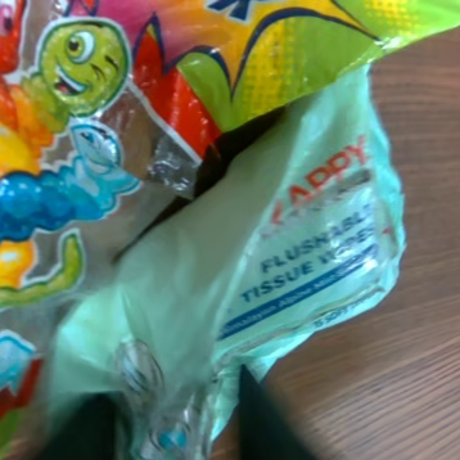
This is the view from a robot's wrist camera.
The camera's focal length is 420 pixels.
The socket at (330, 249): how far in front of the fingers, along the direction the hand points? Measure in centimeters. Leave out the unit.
Socket not visible.

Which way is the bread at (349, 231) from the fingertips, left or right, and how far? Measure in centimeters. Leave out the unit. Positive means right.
Not found.

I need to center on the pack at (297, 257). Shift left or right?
right

